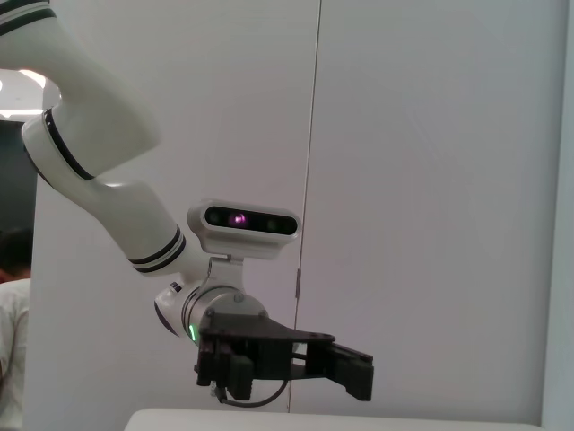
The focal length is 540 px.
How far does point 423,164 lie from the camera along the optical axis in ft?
2.495

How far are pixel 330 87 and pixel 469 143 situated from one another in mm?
211

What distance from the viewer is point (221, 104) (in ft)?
2.413

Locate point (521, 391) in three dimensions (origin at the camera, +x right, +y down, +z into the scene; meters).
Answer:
(0.320, 0.243, 0.768)

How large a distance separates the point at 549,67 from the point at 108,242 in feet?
2.160

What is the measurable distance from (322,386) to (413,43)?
0.488 metres

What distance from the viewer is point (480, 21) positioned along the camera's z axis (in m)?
0.764

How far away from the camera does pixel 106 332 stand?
2.353 feet

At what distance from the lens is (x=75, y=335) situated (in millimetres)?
716

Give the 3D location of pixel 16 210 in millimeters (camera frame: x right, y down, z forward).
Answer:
(-1616, -38, 3206)

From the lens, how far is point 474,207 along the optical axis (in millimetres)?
768

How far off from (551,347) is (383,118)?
0.395m

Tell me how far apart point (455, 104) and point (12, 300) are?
112.1cm

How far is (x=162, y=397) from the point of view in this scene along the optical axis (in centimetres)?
72.1

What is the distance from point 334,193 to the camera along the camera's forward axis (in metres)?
0.749

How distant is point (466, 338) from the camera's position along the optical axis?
30.08 inches

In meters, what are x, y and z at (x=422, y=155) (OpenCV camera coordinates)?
(0.181, -0.086, 0.760)

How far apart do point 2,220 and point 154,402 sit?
2.916 metres
